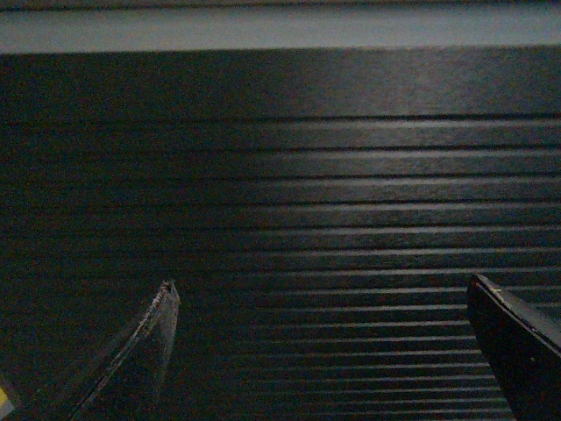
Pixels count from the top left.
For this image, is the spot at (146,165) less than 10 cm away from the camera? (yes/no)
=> No
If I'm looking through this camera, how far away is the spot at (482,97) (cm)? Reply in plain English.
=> The camera is separated from the spot at (482,97) by 24.2 cm.
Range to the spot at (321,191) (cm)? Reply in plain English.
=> The spot at (321,191) has a depth from the camera of 27.7 cm.
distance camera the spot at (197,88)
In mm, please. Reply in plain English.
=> Along the camera's viewing axis, the spot at (197,88) is 236 mm out.
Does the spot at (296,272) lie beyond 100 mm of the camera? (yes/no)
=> Yes
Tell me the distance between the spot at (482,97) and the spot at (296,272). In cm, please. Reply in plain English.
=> The distance of the spot at (482,97) from the spot at (296,272) is about 19.7 cm.
